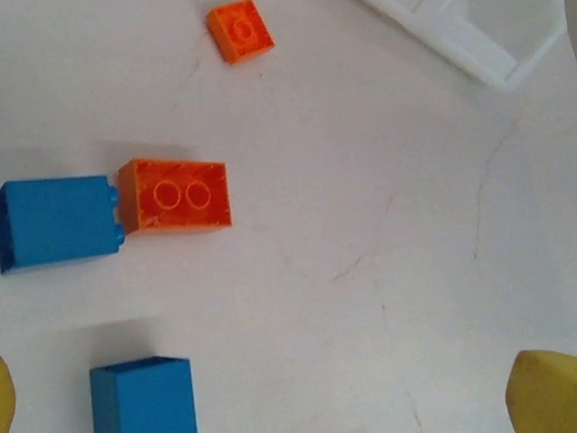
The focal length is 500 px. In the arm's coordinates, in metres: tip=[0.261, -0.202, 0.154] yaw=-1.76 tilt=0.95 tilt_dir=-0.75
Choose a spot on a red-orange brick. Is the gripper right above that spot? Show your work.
Red-orange brick: pixel (174, 195)
Where the gripper would land: (56, 365)
Offset right in the picture ~ 0.039 m
Offset up in the picture ~ 0.074 m
Picture right, in the arm's axes = (cos(yaw), sin(yaw)) = (cos(-1.76), sin(-1.76)) = (-0.188, -0.982)
Picture up, in the arm's axes = (-sin(yaw), cos(yaw)) = (0.982, -0.188)
Move = offset right * picture right + offset up * picture up = 0.039 * (-0.188, -0.982) + 0.074 * (0.982, -0.188) = (0.065, -0.052) m
New position = tip + move = (0.261, -0.202) + (0.065, -0.052) = (0.326, -0.254) m
Length of the move = sqrt(0.065**2 + (-0.052)**2) = 0.083 m
Lined up (within 0.02 m)? 0.083 >= 0.02, so no
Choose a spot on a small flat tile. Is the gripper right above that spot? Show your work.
Small flat tile: pixel (240, 30)
Where the gripper would land: (56, 365)
Offset right in the picture ~ 0.082 m
Offset up in the picture ~ 0.185 m
Picture right, in the arm's axes = (cos(yaw), sin(yaw)) = (cos(-1.76), sin(-1.76)) = (-0.188, -0.982)
Picture up, in the arm's axes = (-sin(yaw), cos(yaw)) = (0.982, -0.188)
Move = offset right * picture right + offset up * picture up = 0.082 * (-0.188, -0.982) + 0.185 * (0.982, -0.188) = (0.166, -0.115) m
New position = tip + move = (0.261, -0.202) + (0.166, -0.115) = (0.427, -0.317) m
Length of the move = sqrt(0.166**2 + (-0.115)**2) = 0.202 m
Lined up (within 0.02 m)? 0.202 >= 0.02, so no
